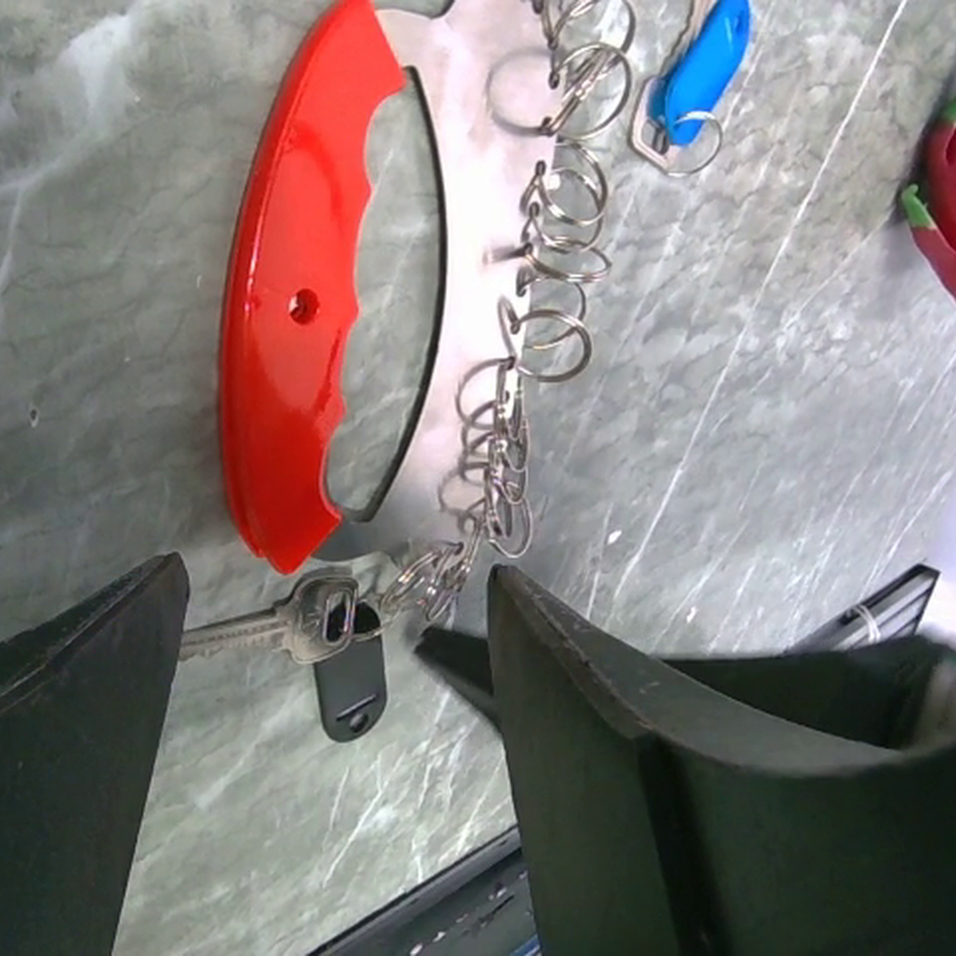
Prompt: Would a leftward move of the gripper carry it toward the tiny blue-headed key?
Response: no

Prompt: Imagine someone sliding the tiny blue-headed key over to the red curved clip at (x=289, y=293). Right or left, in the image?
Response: left

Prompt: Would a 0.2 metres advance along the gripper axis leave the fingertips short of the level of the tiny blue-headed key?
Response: no

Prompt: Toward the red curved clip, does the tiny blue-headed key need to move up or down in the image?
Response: down

